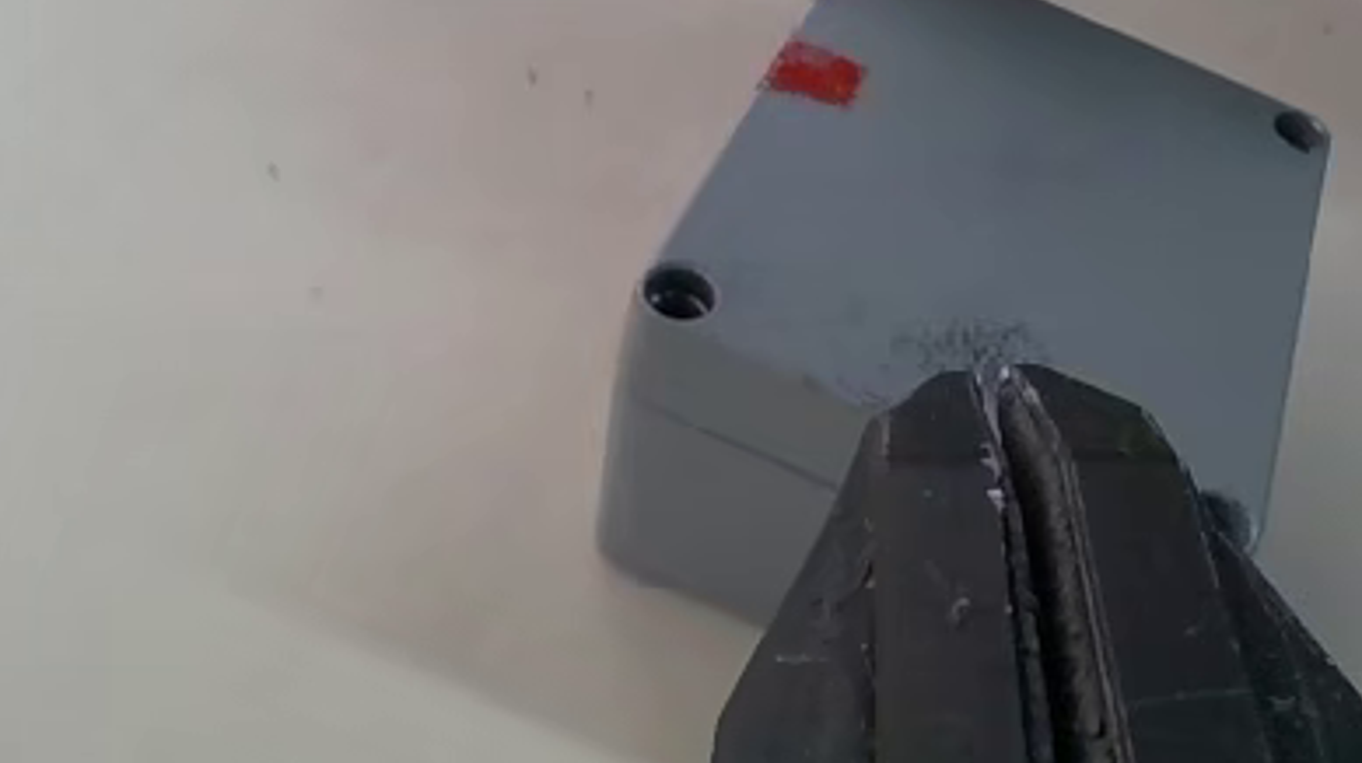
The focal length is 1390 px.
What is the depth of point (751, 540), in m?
0.173
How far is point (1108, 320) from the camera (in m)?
0.165
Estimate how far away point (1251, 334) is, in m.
0.168
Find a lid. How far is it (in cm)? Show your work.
Pixel: (1020, 225)
Opposite edges: (705, 187), (1301, 294)
Apparent size = sqrt((1301 - 705)**2 + (294 - 187)**2) = 606 px
Physical size ~ 7.5 cm
Distance = focal length * physical size / apparent size = 1390 * 7.5 / 606 = 17.2 cm
